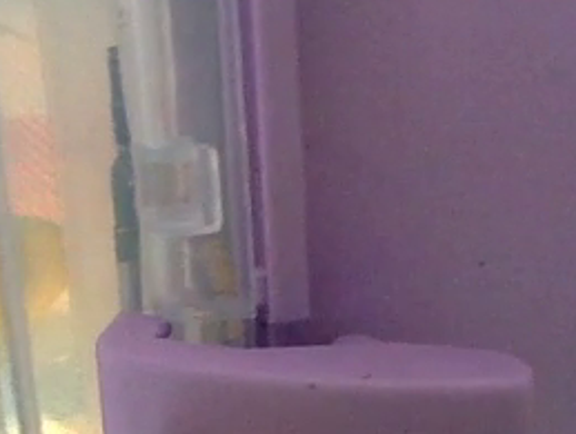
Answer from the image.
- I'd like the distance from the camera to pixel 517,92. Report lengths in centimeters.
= 10.1
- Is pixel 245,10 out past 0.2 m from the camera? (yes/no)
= no
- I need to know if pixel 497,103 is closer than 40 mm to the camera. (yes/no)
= no
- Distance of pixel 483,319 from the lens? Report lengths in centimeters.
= 10.7
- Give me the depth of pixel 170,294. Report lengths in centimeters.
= 9.8
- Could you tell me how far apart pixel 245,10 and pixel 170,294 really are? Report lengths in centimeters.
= 3.2
